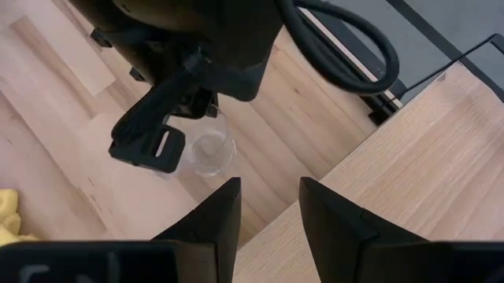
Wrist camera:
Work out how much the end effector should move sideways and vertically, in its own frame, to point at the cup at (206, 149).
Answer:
left by 7.2 centimeters, down by 7.8 centimeters
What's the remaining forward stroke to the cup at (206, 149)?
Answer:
23.4 centimeters
